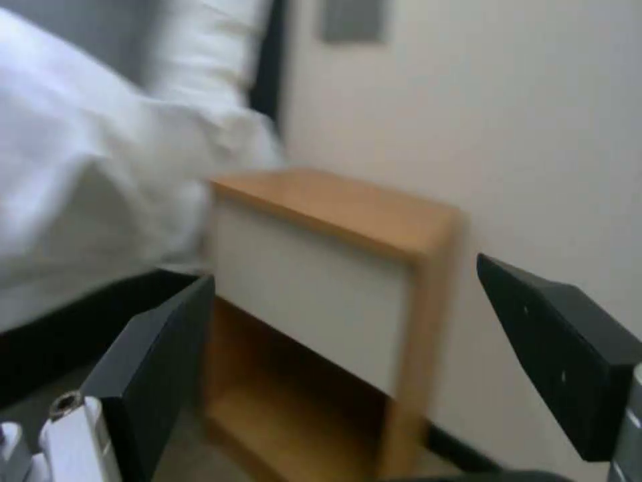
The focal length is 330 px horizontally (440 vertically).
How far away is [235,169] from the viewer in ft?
2.39

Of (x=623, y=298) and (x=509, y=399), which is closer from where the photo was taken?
(x=623, y=298)

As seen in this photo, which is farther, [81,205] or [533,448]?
[533,448]

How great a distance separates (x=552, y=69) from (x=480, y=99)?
0.12 metres

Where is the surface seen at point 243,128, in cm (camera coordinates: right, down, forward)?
(-17.6, -19.6, 73.6)

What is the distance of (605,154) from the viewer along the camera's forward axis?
0.55m

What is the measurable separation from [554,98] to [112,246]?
2.440ft

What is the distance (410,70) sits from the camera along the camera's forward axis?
0.70 metres

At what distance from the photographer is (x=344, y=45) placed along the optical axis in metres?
0.77

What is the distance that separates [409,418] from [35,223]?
1.776 ft

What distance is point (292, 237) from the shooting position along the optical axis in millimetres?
495

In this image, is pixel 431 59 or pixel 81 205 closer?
pixel 81 205

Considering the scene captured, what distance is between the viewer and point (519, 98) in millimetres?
601

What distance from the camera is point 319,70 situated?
80.8 cm

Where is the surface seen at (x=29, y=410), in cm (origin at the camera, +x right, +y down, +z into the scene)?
(-43.3, 18.5, 47.8)

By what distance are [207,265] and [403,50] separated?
54.0cm

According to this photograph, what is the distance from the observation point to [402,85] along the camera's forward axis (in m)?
0.71

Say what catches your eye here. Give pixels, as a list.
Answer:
- tabletop (348, 208)
